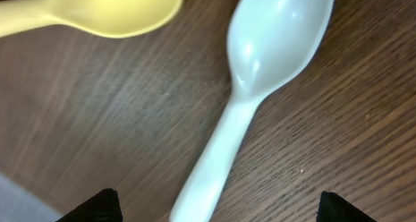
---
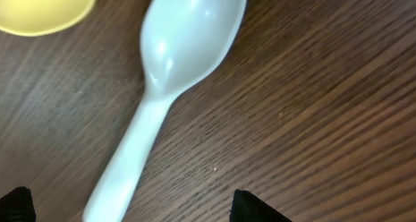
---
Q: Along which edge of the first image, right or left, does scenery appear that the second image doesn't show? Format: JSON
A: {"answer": "left"}
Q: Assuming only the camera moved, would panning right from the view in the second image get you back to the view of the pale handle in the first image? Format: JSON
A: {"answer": "no"}
